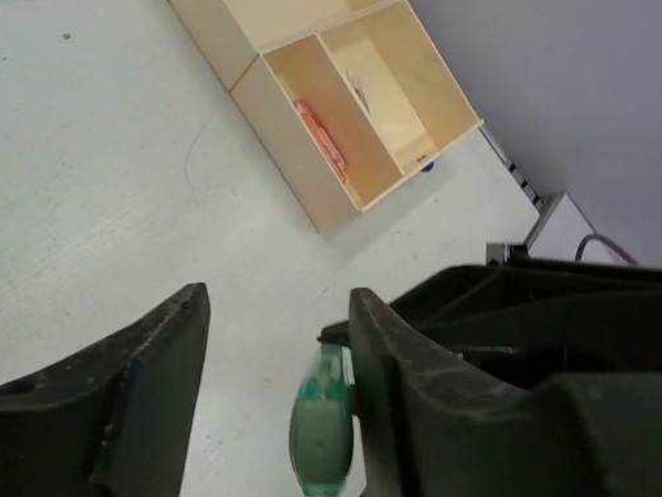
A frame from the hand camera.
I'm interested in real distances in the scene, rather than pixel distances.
- Report the point-to-point distance between point 105,245 and point 46,282. Reply in plain English.
- About 0.053 m.
- What is the distance between the camera and point 124,288? Reply in plain English.
- Looks like 0.398 m.
- If I'm looking through this camera, how far away is point 105,245? Reply in plain English.
- Point 105,245 sits about 0.398 m away.
- Let me know the depth of point 46,282. Reply in plain English.
- Roughly 0.367 m from the viewpoint.
- Point 376,422 and point 608,346: which is further from the camera? Reply in plain English.
- That's point 608,346.
- ok so point 315,308 and point 450,479, which one is further away from the camera in this shot
Reply in plain English.
- The more distant is point 315,308.
- So how far is point 315,308 from point 608,346? Reply in plain English.
- Around 0.343 m.
- how far is it point 124,288 to point 450,479
Reply in plain English.
- It comes to 0.383 m.
